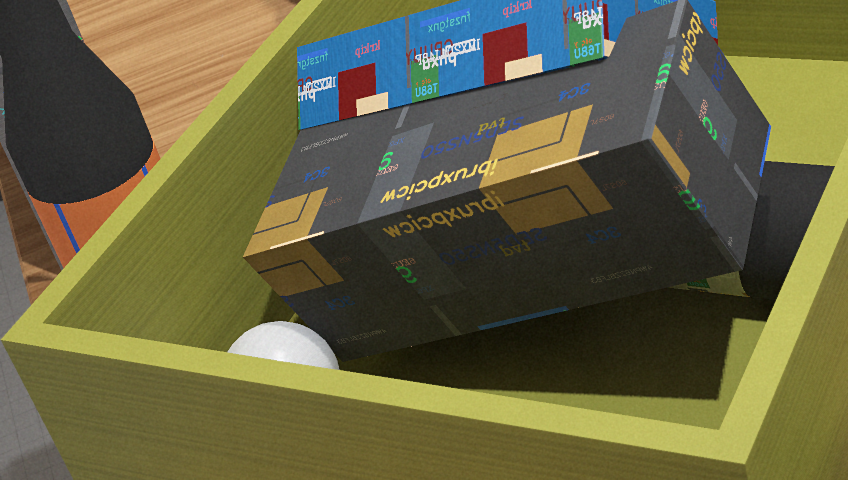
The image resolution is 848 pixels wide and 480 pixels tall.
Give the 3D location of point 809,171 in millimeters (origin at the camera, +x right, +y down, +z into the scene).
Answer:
(163, -29, 707)

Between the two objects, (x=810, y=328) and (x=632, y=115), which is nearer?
(x=810, y=328)

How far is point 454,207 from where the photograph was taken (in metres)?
0.65

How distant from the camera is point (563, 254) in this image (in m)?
0.66

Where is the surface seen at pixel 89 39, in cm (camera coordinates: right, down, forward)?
(-22.0, -13.2, 109.9)

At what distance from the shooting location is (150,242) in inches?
27.87

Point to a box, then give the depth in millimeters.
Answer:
[520,195], 637 millimeters

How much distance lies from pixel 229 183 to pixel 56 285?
0.366 ft

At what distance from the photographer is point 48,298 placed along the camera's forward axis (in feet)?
2.18

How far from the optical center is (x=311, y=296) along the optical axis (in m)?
0.72

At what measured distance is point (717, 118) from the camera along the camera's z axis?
644 mm

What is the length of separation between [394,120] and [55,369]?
17.9 cm

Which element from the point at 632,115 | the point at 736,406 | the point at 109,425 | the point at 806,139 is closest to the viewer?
the point at 736,406

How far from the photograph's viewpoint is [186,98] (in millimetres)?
1008

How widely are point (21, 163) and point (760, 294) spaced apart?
1.062ft

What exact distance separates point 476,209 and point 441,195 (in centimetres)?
1.5

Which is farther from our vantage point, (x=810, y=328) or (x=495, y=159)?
(x=495, y=159)

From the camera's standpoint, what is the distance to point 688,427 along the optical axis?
0.53 m
